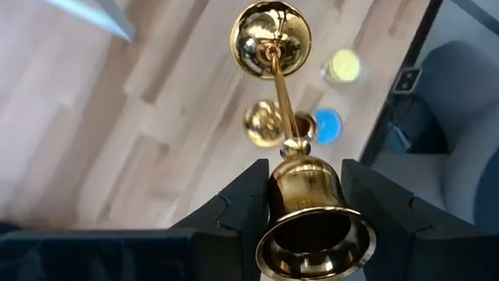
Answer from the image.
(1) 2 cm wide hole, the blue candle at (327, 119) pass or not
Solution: No.
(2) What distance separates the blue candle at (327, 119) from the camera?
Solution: Roughly 16.0 in.
